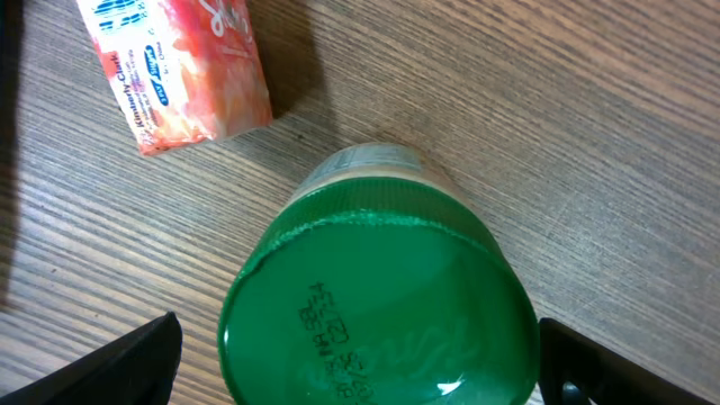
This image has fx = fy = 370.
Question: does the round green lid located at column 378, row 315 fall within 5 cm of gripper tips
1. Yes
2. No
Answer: 1.

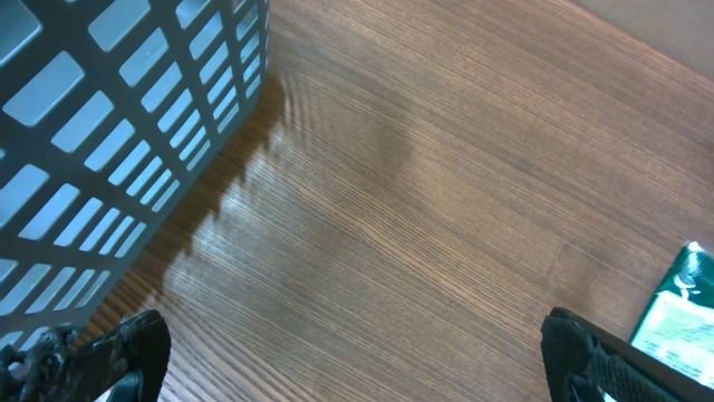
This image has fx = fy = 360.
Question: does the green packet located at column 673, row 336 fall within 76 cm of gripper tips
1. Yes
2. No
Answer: 1.

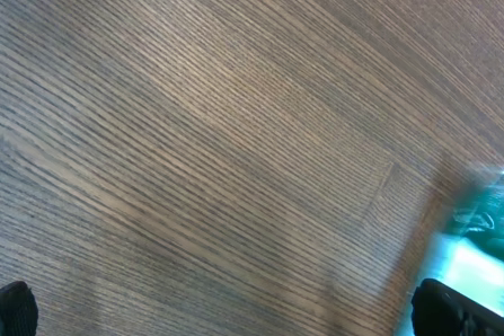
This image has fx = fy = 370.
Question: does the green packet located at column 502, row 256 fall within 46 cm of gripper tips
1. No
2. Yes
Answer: 2.

